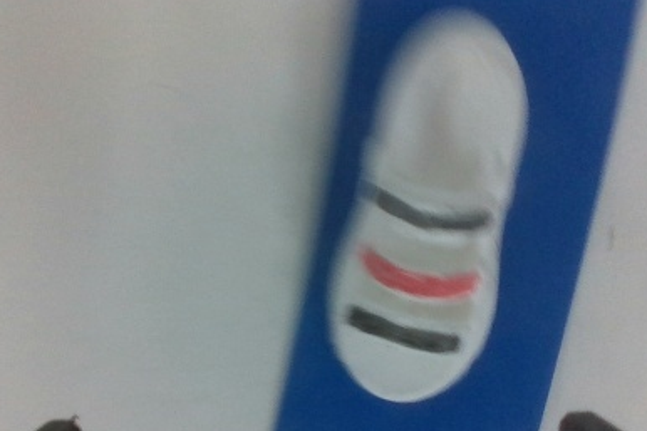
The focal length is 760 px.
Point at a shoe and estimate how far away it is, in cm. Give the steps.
Position in the image: (416, 267)
Opposite edges: (361, 194), (503, 219)
Apparent size = sqrt((503 - 361)**2 + (219 - 194)**2) = 144 px
True size ~ 5.0 cm
Depth = focal length * true size / apparent size = 760 * 5.0 / 144 = 26.4 cm
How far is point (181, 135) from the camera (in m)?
0.288
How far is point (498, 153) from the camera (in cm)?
25.9
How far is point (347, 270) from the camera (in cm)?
27.3
